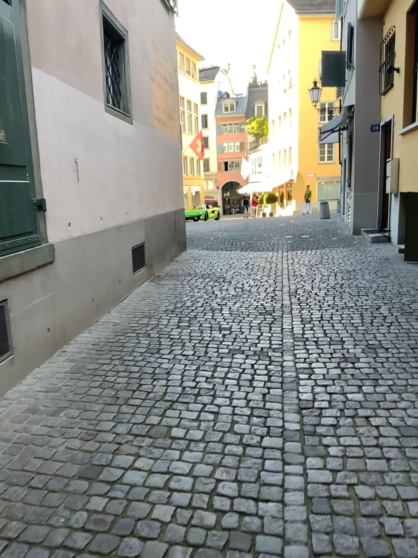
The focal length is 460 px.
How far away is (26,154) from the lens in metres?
3.12

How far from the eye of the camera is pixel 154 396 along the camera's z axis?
114 inches

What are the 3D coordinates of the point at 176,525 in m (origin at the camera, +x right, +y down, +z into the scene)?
(-0.12, 0.98, 1.80)

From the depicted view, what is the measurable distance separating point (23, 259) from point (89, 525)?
1926 millimetres

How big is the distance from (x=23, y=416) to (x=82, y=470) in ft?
2.32

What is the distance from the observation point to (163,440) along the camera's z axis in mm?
2398

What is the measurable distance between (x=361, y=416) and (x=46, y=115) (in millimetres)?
3097

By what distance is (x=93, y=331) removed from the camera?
166 inches

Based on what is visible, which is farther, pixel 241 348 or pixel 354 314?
pixel 354 314

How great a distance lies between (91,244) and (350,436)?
10.2 feet

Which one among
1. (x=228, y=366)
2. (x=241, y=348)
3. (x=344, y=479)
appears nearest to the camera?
(x=344, y=479)

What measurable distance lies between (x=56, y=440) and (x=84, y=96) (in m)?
3.33

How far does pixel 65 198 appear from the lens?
397cm

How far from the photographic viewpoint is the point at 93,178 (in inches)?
185

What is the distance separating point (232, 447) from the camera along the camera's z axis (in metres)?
2.34

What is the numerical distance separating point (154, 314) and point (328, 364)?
1997mm

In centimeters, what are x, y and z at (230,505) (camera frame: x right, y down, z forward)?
(9, 96, 191)

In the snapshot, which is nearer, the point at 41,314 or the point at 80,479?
the point at 80,479

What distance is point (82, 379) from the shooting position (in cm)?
316

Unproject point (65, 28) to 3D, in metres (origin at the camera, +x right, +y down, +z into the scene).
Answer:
(-1.24, -2.11, 4.02)

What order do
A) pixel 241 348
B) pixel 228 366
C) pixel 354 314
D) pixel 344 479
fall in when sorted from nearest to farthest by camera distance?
pixel 344 479
pixel 228 366
pixel 241 348
pixel 354 314

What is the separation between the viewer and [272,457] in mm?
2242

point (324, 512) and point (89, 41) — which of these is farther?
point (89, 41)
